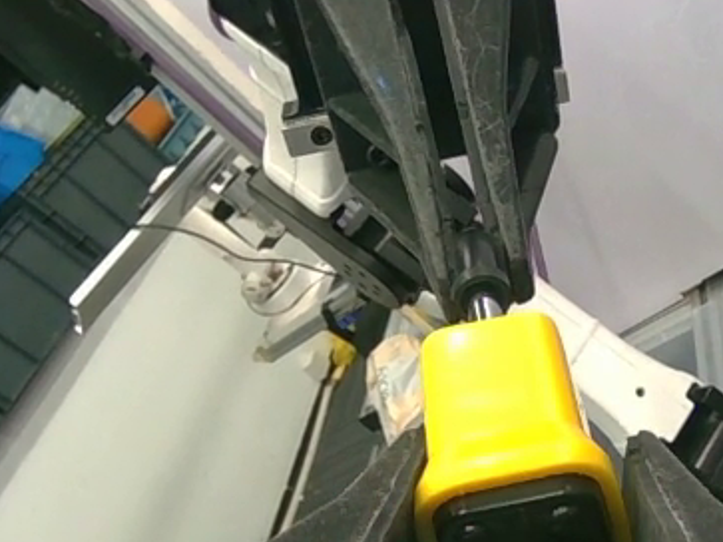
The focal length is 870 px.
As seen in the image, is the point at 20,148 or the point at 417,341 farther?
the point at 20,148

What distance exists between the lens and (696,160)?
0.785 metres

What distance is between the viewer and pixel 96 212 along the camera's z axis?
2971 millimetres

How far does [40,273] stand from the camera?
272.0 cm

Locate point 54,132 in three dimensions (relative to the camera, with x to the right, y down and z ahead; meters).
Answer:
(-0.962, -0.439, 3.082)

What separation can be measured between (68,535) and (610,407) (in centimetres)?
211.4

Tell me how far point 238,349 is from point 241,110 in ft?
7.755

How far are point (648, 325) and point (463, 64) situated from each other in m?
0.786

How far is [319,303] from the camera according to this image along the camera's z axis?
152.7cm

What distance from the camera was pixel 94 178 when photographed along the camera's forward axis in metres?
3.032

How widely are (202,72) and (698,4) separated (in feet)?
1.401

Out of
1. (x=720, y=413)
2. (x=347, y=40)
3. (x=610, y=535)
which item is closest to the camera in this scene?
(x=610, y=535)

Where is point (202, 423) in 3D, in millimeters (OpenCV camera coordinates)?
(-485, 484, 2849)

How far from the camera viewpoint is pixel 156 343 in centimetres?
288.6

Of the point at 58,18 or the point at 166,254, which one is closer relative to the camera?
the point at 58,18

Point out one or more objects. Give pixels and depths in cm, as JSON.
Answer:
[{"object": "yellow padlock", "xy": [498, 407], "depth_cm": 11.9}]

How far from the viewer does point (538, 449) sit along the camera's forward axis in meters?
0.111

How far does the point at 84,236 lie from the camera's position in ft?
9.482
